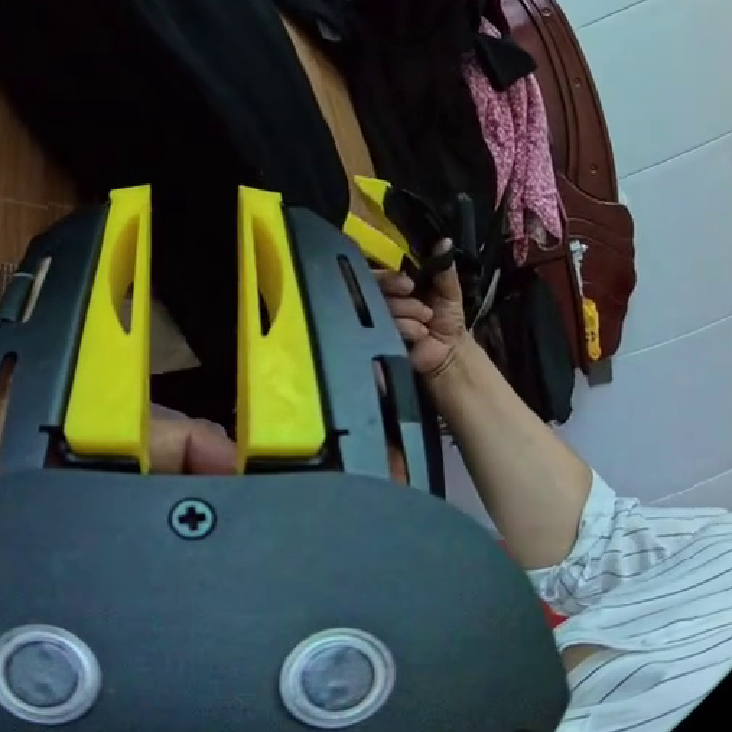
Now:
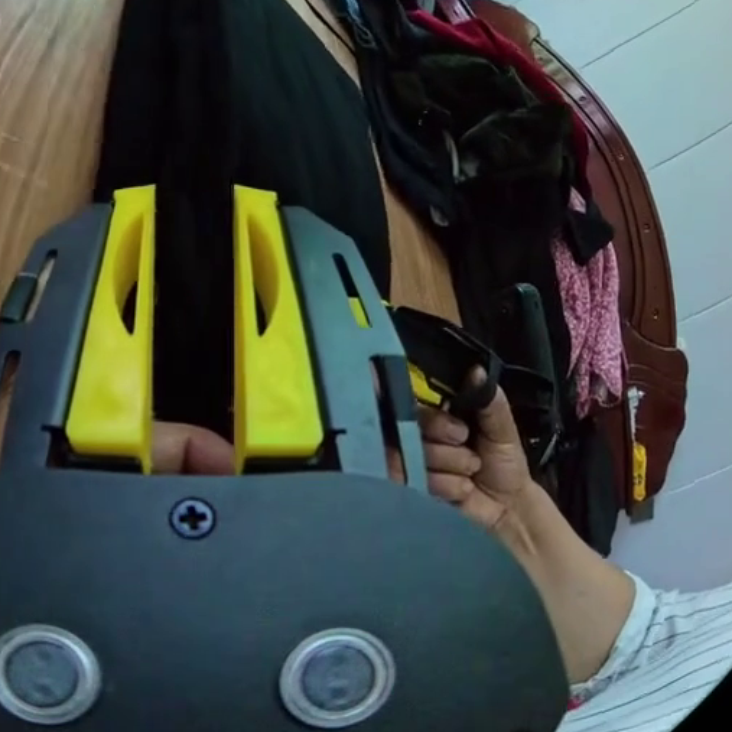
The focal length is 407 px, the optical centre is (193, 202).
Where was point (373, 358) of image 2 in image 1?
on the gripper
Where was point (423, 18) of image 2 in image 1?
out of view
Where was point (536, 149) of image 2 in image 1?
out of view
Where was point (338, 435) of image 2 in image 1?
on the gripper
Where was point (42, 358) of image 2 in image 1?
on the gripper
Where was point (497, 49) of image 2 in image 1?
out of view
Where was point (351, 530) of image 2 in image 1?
on the gripper
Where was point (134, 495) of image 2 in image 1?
on the gripper
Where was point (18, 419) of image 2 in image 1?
on the gripper
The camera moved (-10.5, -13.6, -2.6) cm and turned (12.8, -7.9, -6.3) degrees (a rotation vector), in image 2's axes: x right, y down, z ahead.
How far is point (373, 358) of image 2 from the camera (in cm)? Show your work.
Match in image 1: it moves with the camera, so can't triangulate
Estimated depth ≈ 7.4 cm
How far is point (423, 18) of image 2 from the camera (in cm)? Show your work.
Match in image 1: out of view, so can't triangulate
Estimated depth ≈ 79.9 cm
